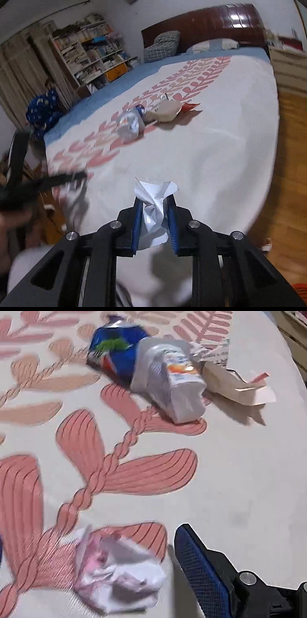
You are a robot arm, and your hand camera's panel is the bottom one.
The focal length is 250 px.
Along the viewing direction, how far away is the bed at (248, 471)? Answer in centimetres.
About 20.1 centimetres.
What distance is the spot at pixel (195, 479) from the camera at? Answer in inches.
I'd say 6.6 inches.
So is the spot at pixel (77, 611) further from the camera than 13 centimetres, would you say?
No.
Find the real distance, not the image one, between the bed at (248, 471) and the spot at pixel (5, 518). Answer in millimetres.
Roughly 183 millimetres in a straight line.
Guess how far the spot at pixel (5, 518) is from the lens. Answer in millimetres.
The camera is 103 millimetres from the spot at pixel (5, 518).
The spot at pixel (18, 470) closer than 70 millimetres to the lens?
No.
